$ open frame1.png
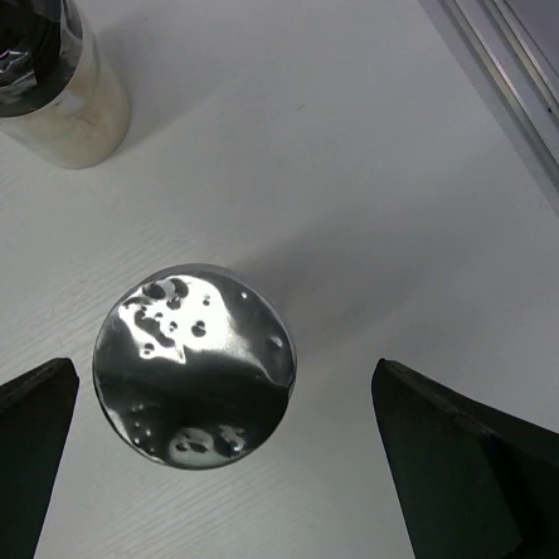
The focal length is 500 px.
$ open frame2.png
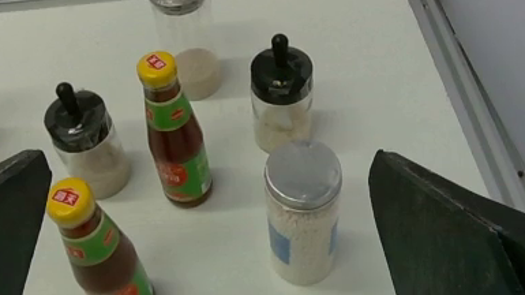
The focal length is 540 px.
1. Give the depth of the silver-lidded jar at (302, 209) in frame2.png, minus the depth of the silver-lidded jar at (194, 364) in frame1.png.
26 cm
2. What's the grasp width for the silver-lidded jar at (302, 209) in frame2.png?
roughly 5 cm
